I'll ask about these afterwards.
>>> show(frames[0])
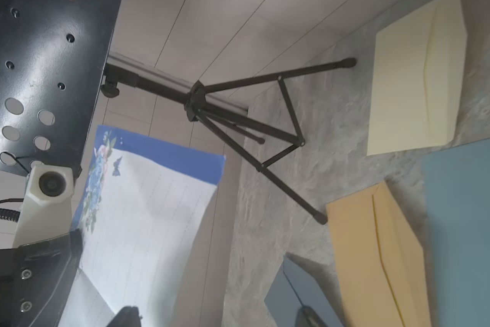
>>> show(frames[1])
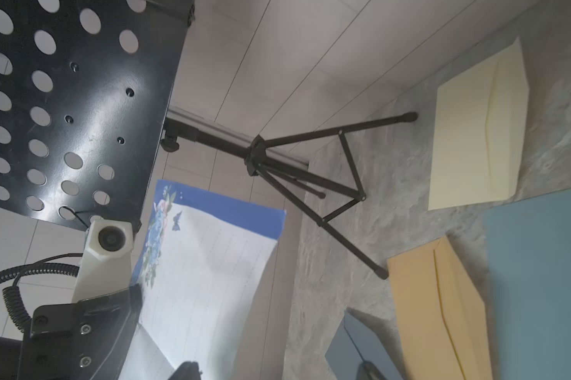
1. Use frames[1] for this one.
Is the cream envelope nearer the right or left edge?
right
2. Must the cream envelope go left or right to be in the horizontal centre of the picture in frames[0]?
left
